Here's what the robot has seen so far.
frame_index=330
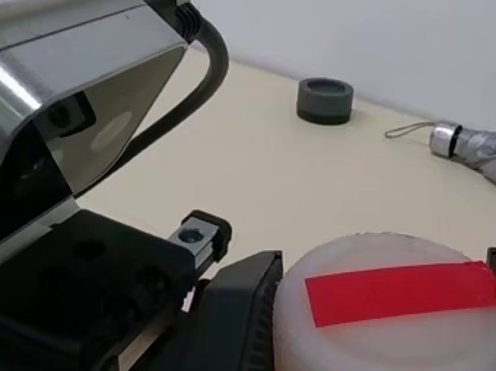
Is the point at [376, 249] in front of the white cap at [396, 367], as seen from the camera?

No

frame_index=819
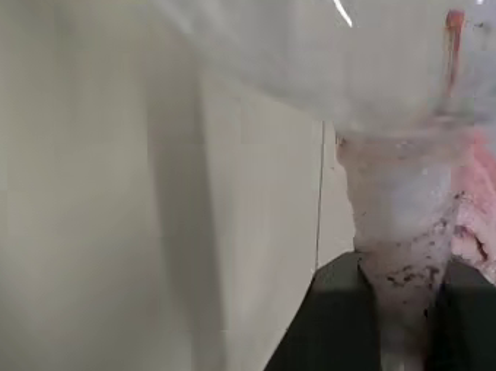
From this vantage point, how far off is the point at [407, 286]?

Approx. 75 mm

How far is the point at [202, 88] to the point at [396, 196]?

Approx. 53 mm

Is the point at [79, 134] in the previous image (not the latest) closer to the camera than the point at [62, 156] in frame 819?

No

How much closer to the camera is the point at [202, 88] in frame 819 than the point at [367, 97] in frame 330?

596 mm

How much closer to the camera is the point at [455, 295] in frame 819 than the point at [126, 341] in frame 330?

47 mm

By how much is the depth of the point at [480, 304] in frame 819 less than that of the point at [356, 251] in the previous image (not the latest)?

26 mm

